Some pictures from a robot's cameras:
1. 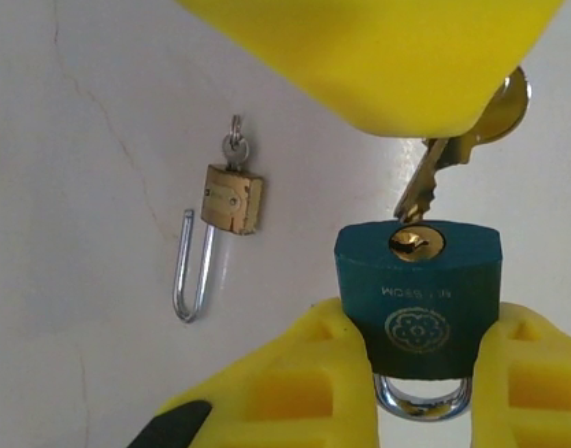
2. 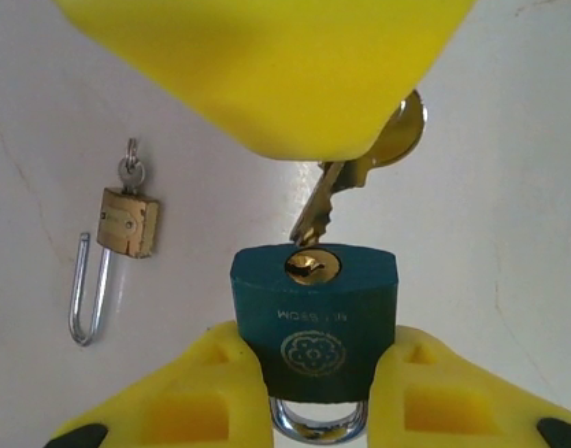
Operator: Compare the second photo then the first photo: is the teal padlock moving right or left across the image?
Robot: right
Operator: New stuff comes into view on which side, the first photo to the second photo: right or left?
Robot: right
